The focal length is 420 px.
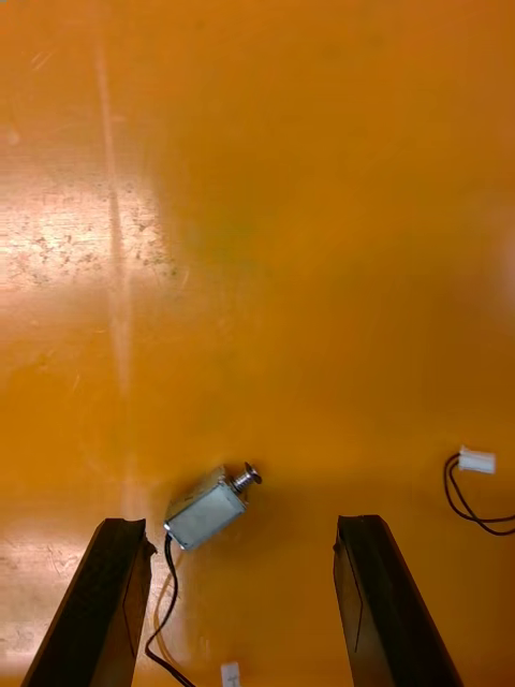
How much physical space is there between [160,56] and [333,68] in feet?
0.14

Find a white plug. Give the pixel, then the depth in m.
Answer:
[479, 461], 0.112 m

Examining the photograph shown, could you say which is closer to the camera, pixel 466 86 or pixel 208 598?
pixel 466 86

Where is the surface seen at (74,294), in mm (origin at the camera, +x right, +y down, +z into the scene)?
(-47, -10, 113)

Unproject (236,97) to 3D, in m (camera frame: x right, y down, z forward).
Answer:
(-0.003, -0.059, 0.105)

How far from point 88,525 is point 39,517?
1.5 cm

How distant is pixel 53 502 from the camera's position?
0.12 metres

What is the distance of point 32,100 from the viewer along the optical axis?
10.6cm

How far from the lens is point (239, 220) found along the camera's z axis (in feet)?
0.36

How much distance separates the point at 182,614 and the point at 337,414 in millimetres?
78

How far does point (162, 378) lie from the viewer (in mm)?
116

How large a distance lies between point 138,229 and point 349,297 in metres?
0.06

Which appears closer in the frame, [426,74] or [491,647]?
[426,74]

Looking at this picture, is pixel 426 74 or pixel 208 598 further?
pixel 208 598

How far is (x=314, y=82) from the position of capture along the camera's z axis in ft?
0.34

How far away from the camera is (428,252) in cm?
11.0

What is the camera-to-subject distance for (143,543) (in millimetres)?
94

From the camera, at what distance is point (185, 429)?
119 mm
